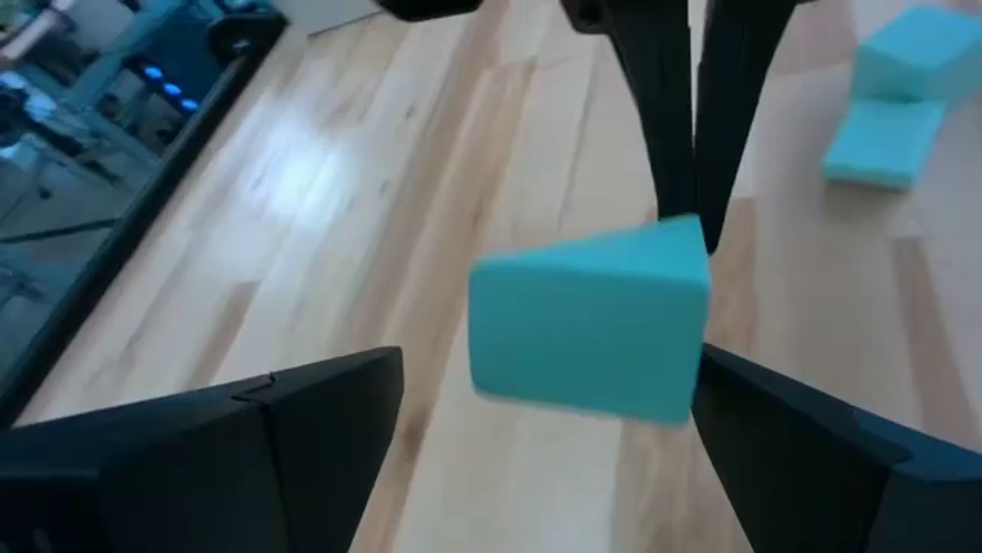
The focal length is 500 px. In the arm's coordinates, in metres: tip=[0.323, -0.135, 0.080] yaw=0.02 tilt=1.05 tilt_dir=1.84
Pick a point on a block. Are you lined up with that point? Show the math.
Block: pixel (588, 309)
Where the gripper would land if lowered straight down: (541, 368)
Gap right in the image ~ 0.016 m
Gap up in the image ~ 0.000 m
Image right, in the arm's axes = (cos(yaw), sin(yaw)) = (cos(0.02), sin(0.02)) = (1.000, 0.020)
Image up, in the arm's axes = (-sin(yaw), cos(yaw)) = (-0.020, 1.000)
Move = gap right * image right + gap up * image up = 0.016 * (1.000, 0.020) + 0.000 * (-0.020, 1.000) = (0.016, 0.000) m
New position = tip + move = (0.323, -0.135) + (0.016, 0.000) = (0.339, -0.135) m
Distance to move = sqrt(0.016**2 + 0.000**2) = 0.016 m
Lined up (within 0.02 m)? 0.016 < 0.02, so yes
